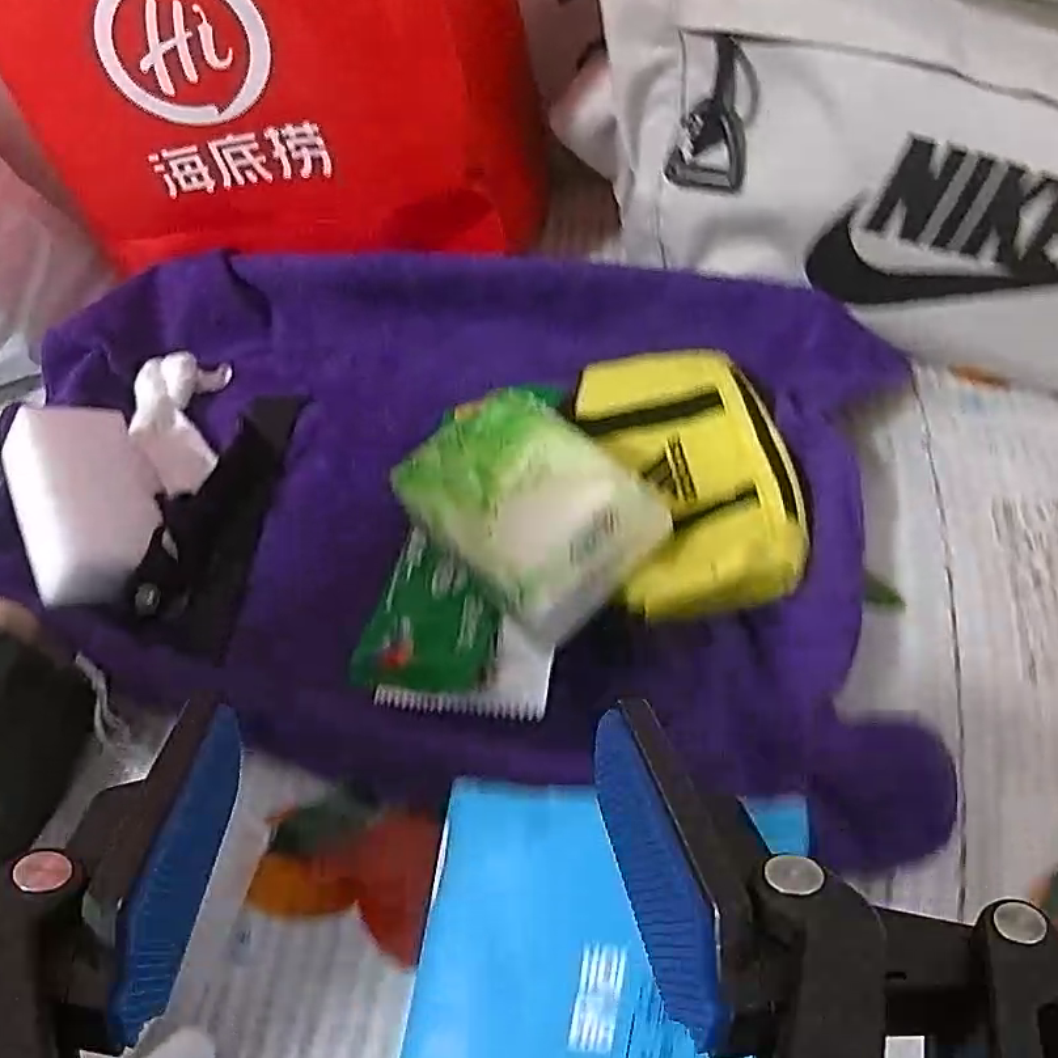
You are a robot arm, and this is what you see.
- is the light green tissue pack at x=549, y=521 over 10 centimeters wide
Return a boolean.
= false
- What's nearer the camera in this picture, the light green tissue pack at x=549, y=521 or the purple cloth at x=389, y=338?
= light green tissue pack
